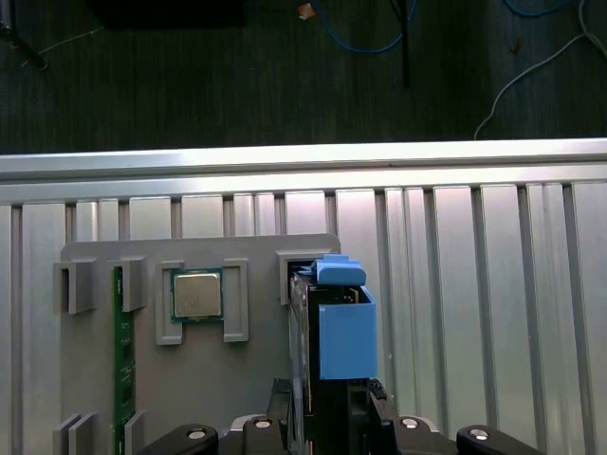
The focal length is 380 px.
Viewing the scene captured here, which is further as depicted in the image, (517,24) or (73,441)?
(517,24)

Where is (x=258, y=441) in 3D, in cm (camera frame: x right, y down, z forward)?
(-1.2, 5.4, 9.7)

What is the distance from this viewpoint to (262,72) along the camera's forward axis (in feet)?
3.643

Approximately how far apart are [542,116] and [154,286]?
4.329 ft

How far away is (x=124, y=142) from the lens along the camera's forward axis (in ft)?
3.524

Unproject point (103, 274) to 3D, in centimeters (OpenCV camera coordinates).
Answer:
(-14.3, 3.1, 26.7)

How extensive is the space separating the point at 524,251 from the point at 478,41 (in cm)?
113.4

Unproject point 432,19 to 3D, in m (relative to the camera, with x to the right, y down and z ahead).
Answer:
(0.403, -0.668, 1.168)

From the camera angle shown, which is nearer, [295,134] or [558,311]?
[558,311]

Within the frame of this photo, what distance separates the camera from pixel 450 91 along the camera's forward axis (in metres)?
1.155

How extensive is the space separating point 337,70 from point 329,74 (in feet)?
0.087

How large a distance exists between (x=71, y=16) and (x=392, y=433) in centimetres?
138.8

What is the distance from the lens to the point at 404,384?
0.948 ft

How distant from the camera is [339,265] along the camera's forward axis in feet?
0.423

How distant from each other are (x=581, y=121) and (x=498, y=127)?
285 mm

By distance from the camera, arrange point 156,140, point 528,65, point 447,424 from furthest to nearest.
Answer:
1. point 528,65
2. point 156,140
3. point 447,424

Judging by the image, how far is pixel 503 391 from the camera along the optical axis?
29.4cm

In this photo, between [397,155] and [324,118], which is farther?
[324,118]

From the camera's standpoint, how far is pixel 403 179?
0.299 meters

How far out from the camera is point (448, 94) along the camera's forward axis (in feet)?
3.787

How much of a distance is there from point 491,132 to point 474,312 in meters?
1.041

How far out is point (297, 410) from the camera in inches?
5.45

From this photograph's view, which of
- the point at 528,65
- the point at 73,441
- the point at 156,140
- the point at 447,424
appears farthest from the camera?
the point at 528,65
